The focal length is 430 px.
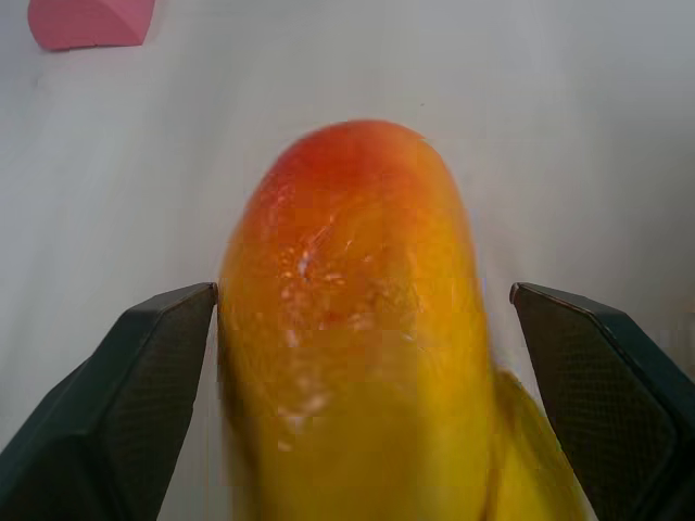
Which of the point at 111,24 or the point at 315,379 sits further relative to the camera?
the point at 111,24

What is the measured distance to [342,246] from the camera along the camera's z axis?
0.073 metres

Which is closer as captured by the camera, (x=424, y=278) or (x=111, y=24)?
(x=424, y=278)

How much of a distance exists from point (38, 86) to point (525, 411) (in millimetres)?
241

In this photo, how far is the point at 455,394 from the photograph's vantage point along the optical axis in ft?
0.231

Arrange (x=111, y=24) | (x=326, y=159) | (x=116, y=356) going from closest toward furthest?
(x=116, y=356) → (x=326, y=159) → (x=111, y=24)

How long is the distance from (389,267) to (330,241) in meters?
0.011

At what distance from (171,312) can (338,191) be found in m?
0.036

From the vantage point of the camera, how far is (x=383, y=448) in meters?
0.065

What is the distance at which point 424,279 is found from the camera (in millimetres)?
73

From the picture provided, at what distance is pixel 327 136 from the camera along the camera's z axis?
0.299 feet

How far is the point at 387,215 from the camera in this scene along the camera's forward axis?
0.076 meters

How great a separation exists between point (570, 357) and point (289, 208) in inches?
2.24

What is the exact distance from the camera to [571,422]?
0.074 m

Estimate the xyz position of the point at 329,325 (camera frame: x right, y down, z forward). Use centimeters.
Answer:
(-0.2, 1.1, 6.9)

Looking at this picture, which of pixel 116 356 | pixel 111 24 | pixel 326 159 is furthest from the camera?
pixel 111 24

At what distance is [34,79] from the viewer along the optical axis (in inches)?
7.96

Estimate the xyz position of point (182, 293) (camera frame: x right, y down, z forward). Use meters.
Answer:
(-0.029, 0.006, 0.078)

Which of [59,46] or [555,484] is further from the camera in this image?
[59,46]

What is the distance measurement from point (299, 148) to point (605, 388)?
0.072m

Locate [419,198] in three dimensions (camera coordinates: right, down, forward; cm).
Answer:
(1.5, -1.2, 8.2)

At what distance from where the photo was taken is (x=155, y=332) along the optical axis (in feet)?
0.223

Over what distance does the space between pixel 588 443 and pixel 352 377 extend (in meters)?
0.042
